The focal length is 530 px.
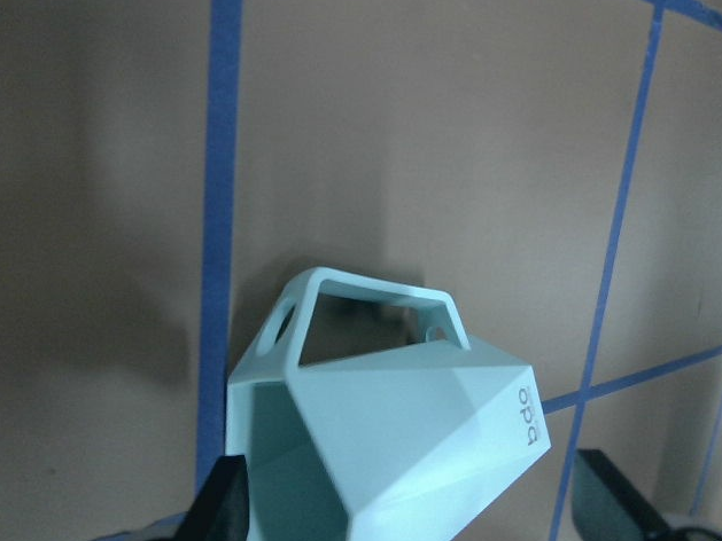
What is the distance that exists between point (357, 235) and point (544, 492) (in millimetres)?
238

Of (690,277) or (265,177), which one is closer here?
(265,177)

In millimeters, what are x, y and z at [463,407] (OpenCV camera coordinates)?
(35, 47, 181)

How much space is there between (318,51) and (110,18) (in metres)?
0.066

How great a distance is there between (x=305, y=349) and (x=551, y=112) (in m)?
0.166

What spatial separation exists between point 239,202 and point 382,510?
0.350 feet

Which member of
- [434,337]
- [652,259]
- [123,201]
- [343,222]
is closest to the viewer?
[123,201]

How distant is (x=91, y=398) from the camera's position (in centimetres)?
16.8

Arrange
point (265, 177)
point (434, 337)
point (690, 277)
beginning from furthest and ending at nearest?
point (690, 277) → point (434, 337) → point (265, 177)

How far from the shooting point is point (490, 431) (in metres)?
0.184

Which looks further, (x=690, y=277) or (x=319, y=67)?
(x=690, y=277)

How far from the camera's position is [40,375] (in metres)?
0.158

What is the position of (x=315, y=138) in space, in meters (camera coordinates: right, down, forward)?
(-0.016, -0.047, 0.191)

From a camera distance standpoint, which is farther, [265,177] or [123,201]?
[265,177]

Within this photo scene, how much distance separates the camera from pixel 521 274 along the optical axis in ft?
0.906

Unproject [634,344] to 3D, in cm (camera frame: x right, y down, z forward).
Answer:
(18.8, 5.1, 36.4)

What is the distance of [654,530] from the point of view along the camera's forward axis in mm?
108

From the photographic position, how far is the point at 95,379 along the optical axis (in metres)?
0.168

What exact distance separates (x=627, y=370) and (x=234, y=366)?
0.955ft

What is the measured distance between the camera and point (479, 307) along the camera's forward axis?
26.3 cm

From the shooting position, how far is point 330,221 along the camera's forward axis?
7.97 inches

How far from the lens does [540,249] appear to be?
28.0 cm

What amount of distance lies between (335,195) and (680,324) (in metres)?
0.326
